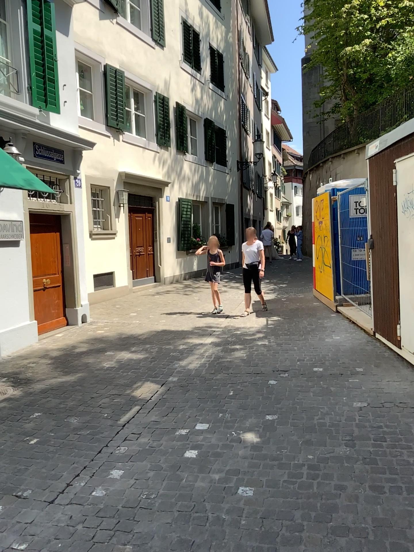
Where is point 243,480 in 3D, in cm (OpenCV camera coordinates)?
(22, 128, 285)

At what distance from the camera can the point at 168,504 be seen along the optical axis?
2.65 meters

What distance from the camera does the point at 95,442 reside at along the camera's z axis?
3496 mm

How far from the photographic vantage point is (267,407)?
3.97 metres

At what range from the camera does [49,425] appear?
383 centimetres

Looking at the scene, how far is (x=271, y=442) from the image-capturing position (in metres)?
3.33

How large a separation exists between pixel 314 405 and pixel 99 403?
195 cm

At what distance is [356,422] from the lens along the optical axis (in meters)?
3.57

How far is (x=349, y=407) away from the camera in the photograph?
387 centimetres

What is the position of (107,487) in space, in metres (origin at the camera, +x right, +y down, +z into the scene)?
(-0.62, 1.33, 2.87)

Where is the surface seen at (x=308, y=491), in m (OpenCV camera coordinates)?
(0.59, 1.27, 2.69)

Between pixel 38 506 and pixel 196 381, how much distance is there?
7.38ft

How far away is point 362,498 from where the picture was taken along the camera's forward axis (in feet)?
8.50

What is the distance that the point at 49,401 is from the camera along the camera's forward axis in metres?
4.34

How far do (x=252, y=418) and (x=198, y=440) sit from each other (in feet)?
1.79
